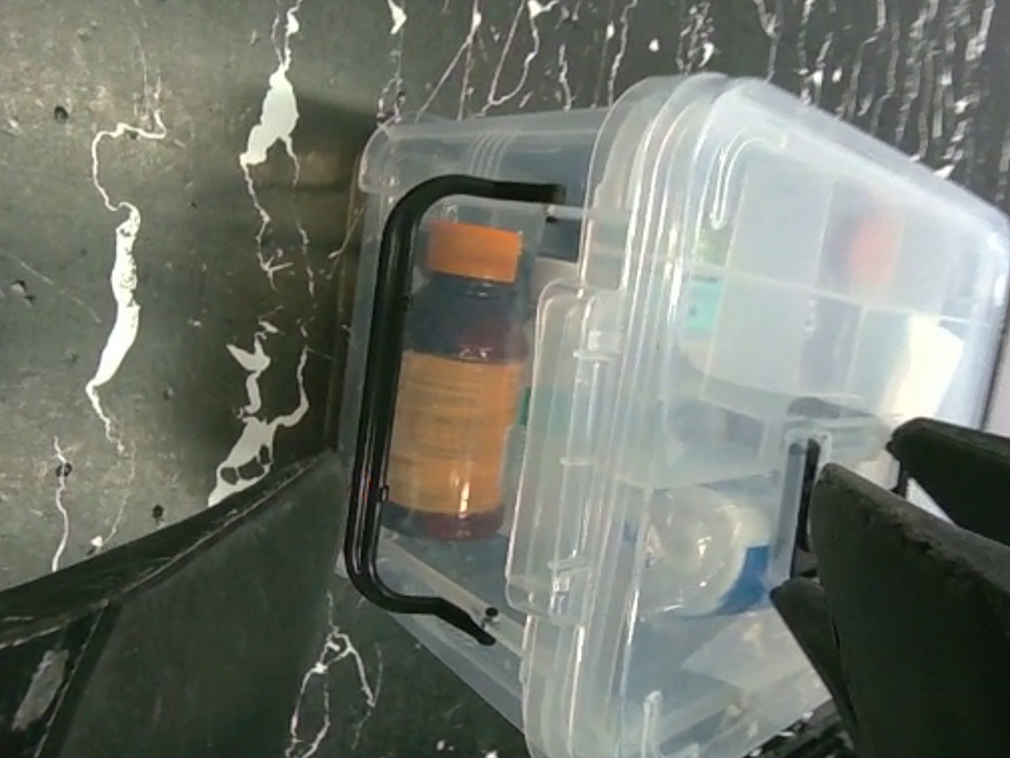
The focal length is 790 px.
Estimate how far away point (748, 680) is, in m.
0.221
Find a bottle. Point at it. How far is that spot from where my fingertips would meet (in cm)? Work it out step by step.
Where the fingertips would meet: pixel (572, 478), depth ≈ 14.9 cm
Bottle: pixel (461, 484), depth ≈ 22.3 cm
Forward = object depth - fingertip depth = 22.3 - 14.9 = 7.4 cm
Right of the fingertips ≈ -3.2 cm
Down from the fingertips ≈ 1.1 cm
Total distance = √(forward² + right² + down²) = √(7.4² + (-3.2)² + 1.1²) = 8.1 cm
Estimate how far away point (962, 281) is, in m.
0.274
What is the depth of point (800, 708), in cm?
24.6
